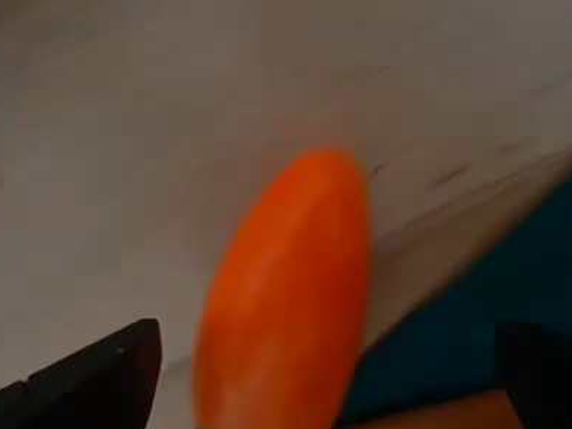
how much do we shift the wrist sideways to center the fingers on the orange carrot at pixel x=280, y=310 1.1 centimetres left.
